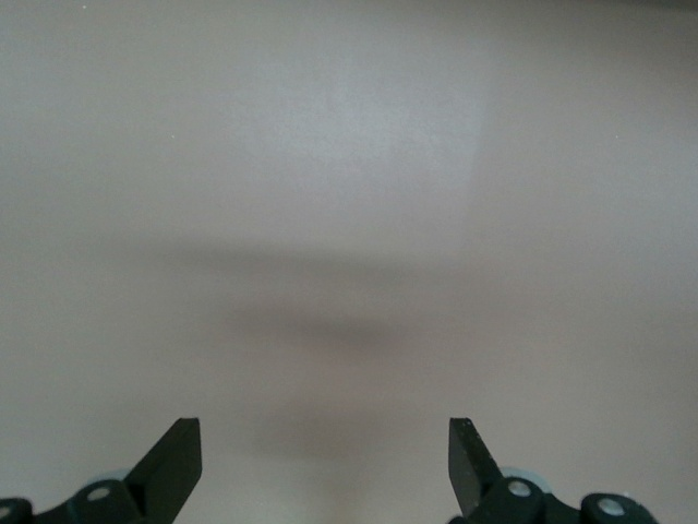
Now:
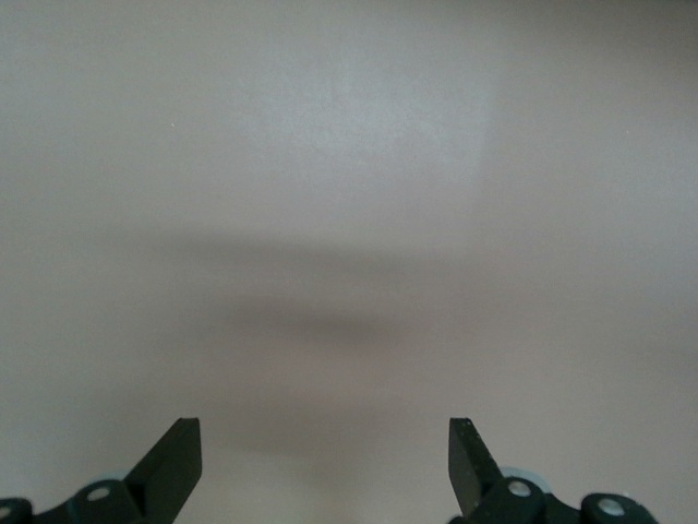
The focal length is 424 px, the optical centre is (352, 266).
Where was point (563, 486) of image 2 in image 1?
[563, 486]
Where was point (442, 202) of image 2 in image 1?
[436, 207]
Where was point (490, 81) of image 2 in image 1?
[480, 89]
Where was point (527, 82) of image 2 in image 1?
[517, 89]
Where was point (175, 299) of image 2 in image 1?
[177, 305]
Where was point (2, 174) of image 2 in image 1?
[11, 187]
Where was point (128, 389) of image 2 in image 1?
[133, 393]
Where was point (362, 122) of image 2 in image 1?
[357, 131]
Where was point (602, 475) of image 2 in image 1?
[602, 475]
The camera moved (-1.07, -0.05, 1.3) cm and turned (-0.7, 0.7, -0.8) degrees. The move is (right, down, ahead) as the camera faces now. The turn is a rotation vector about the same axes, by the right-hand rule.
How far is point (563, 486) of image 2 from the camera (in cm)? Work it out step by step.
Same point in image 1: (563, 486)
Lens distortion: small
Without the rotation = (563, 486) rotated by (0.7, -0.7, 0.8) degrees = (552, 481)
Disparity in x = 552 - 563 = -11 px
Pixels from centre = 552 - 352 = 200 px
Depth = (focal length * move right - pixels from centre * move ahead) / disparity = (424 * (-1.07) - 200 * 1.3) / (-11) = (-453.68 - 260) / (-11) = -713.68 / (-11) = 64.9 cm
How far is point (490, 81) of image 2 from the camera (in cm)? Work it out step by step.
Same point in image 1: (480, 89)
Lens distortion: small
Without the rotation = (480, 89) rotated by (0.7, -0.7, 0.8) degrees = (478, 85)
Disparity in x = 478 - 490 = -12 px
Pixels from centre = 478 - 352 = 126 px
Depth = (focal length * move right - pixels from centre * move ahead) / disparity = (424 * (-1.07) - 126 * 1.3) / (-12) = (-453.68 - 163.8) / (-12) = -617.48 / (-12) = 51.5 cm
